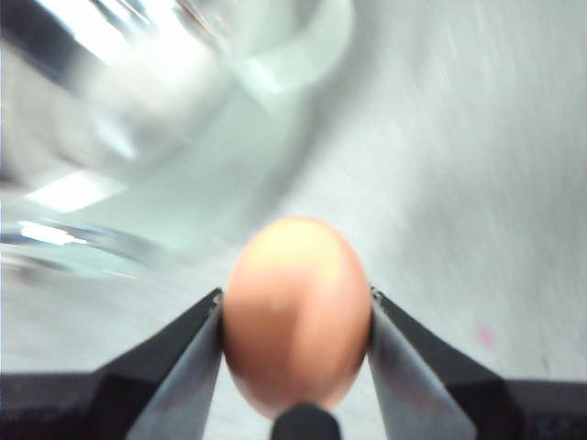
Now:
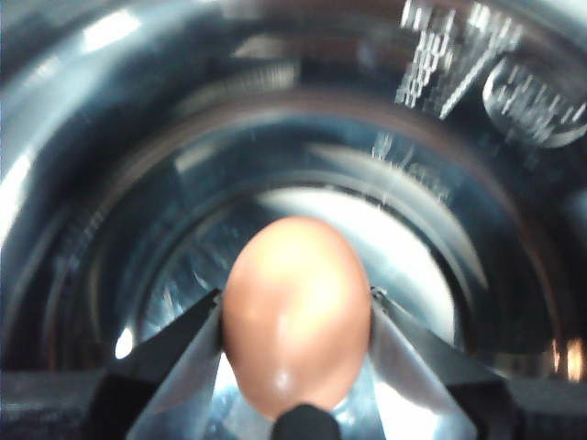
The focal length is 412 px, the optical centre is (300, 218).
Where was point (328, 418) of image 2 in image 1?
on the gripper
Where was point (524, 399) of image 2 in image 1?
on the gripper
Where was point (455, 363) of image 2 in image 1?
on the gripper
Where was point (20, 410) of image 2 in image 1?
on the gripper
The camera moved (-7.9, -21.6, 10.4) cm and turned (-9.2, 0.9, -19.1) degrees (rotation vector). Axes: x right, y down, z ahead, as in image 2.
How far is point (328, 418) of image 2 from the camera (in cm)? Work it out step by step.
Match in image 1: it moves with the camera, so can't triangulate
Depth ≈ 7.4 cm
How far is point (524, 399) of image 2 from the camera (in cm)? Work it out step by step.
Match in image 1: it moves with the camera, so can't triangulate
Depth ≈ 5.8 cm
